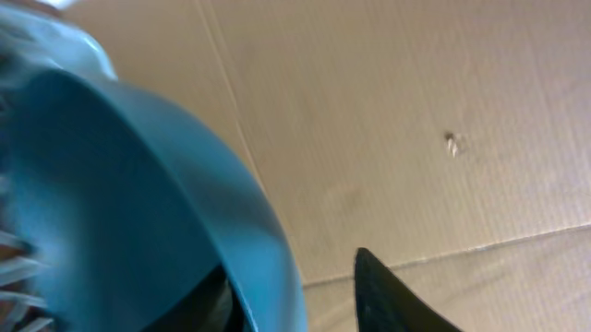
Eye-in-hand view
The depth at the spot at (331,23) is twenty-nine centimetres.
The straight-line distance between the spot at (468,123) and the spot at (500,64) is six centimetres.
The spot at (430,280) lies at a distance from the spot at (352,184) of about thirteen centimetres.
From the viewpoint of this photo, the spot at (430,280) is thirty-two centimetres away.
